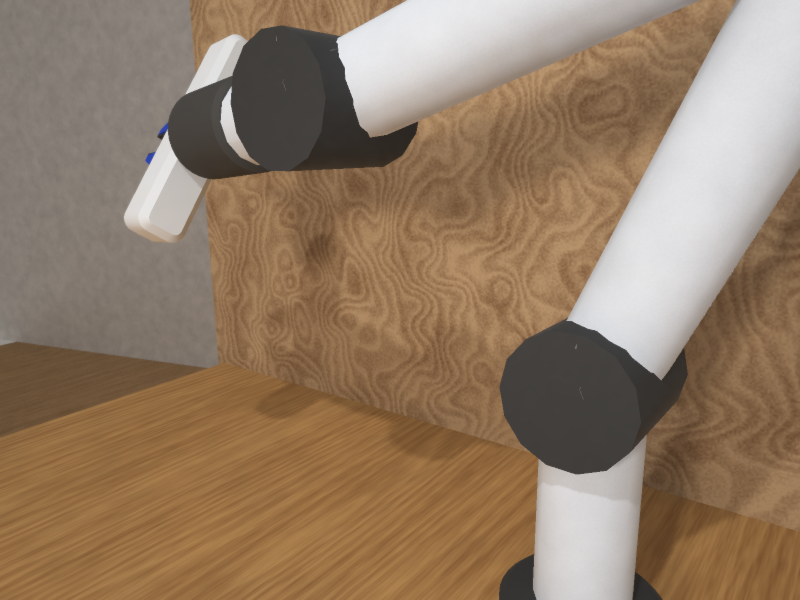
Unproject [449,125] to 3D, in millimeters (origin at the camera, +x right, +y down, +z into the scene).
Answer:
(43, -151, 554)

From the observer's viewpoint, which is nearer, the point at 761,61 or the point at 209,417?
the point at 761,61

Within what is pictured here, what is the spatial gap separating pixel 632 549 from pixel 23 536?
409 mm

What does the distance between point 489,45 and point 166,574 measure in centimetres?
36.9

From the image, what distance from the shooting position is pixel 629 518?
304mm

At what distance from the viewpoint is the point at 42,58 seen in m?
3.508

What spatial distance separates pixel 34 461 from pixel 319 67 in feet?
1.546

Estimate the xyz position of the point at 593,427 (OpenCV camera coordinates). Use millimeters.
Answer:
(84, 55, 276)

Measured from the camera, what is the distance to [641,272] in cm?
26.2

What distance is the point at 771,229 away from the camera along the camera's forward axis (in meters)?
0.424

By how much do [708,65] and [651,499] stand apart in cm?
35.7

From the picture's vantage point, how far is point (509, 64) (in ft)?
0.880

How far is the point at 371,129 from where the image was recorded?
0.307 m

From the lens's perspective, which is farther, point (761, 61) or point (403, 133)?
point (403, 133)

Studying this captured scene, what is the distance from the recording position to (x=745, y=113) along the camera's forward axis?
0.228m

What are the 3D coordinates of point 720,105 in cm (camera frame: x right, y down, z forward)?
(11.7, -7.1, 23.3)

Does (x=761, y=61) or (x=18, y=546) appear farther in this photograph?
(x=18, y=546)

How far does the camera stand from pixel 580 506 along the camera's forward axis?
30.0 cm

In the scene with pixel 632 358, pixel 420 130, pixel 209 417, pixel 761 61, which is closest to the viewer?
pixel 761 61

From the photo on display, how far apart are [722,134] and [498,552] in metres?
0.307

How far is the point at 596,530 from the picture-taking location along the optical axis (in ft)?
0.988

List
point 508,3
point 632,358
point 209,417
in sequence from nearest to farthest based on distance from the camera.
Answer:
point 508,3, point 632,358, point 209,417

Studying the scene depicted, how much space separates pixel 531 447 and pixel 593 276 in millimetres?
84
